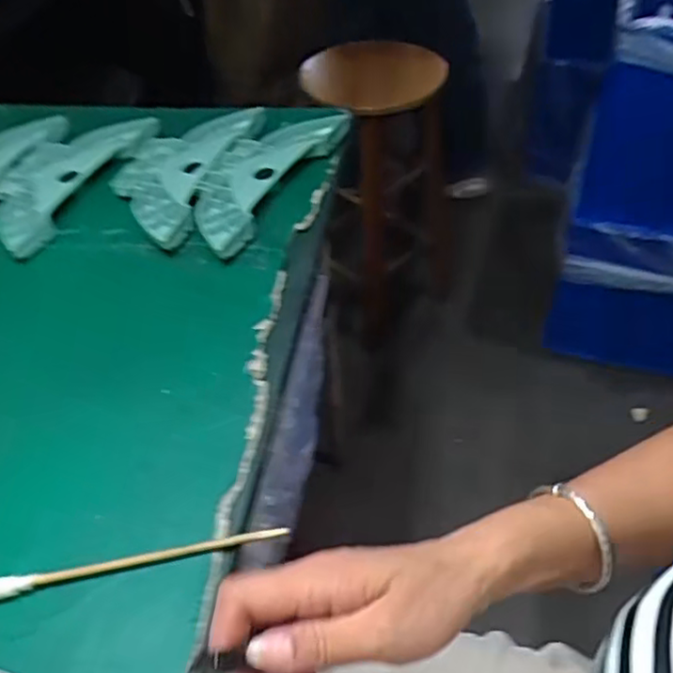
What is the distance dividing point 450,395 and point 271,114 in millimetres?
959

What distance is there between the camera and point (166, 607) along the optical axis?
1.413ft

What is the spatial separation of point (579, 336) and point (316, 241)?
0.902 meters

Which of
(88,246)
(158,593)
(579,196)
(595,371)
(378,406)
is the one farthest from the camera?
(378,406)

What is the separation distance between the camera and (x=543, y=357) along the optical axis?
58.20 inches

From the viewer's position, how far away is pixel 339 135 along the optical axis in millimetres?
761

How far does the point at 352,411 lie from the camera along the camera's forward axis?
1.617 metres

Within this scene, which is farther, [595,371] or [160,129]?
[595,371]

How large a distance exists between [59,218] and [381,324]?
0.843 meters

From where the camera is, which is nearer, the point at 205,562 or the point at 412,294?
the point at 205,562

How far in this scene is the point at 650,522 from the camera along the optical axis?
0.366 m

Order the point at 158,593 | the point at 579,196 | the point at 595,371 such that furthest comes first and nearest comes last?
1. the point at 595,371
2. the point at 579,196
3. the point at 158,593

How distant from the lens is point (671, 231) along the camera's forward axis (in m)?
1.197

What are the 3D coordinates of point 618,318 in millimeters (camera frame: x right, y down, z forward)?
(569, -36, 1357)

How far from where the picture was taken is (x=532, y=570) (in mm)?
333

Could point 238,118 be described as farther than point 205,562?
Yes

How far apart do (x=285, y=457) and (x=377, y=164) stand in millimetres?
755

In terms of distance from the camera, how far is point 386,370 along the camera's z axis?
156.2 centimetres

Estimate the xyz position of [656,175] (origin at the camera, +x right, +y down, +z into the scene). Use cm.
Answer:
(51.3, -25.7, 109.0)

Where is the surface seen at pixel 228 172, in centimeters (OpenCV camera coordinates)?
(-11.4, -17.3, 72.0)

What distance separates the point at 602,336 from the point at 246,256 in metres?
0.984

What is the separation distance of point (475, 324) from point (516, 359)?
126mm

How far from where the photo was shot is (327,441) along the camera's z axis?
4.339 ft
